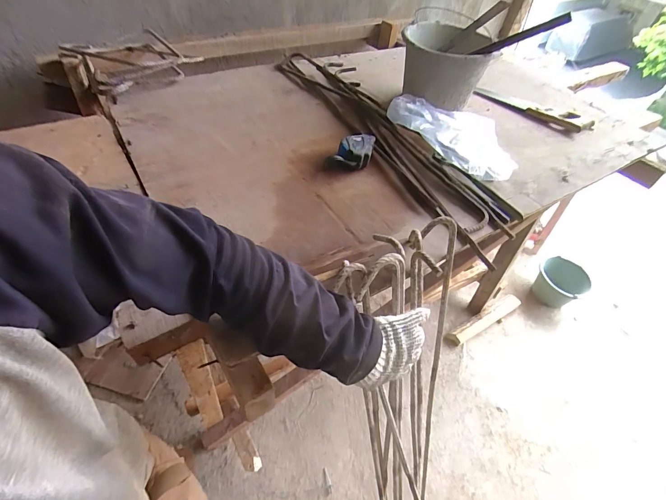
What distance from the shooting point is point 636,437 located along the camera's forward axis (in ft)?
4.36

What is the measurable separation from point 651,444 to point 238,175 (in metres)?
1.77

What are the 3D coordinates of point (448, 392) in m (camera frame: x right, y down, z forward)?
(0.452, 0.559, 1.361)

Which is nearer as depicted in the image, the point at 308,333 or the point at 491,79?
the point at 308,333

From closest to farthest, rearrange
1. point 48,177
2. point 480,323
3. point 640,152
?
1. point 48,177
2. point 640,152
3. point 480,323

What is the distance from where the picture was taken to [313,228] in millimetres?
560

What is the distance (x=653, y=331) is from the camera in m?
1.61

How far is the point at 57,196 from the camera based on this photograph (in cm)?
19.4

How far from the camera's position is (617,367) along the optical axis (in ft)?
4.99

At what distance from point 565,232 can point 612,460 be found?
1.05 meters

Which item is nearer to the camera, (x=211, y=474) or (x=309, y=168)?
(x=309, y=168)

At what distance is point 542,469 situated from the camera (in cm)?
122.1

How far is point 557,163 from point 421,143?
1.069ft

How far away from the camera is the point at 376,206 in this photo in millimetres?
632

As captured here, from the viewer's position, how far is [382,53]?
3.450ft

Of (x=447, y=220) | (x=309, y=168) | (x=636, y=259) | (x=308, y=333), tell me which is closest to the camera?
(x=308, y=333)

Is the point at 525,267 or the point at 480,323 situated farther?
the point at 525,267

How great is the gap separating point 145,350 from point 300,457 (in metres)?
0.95

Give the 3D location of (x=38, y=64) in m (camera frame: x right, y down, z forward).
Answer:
(-0.800, -0.504, 0.943)

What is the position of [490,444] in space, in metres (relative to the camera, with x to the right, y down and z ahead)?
(0.569, 0.704, 1.255)

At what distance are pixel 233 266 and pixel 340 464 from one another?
1.09m

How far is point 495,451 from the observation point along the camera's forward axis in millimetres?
1242

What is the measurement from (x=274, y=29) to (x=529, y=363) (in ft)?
5.33
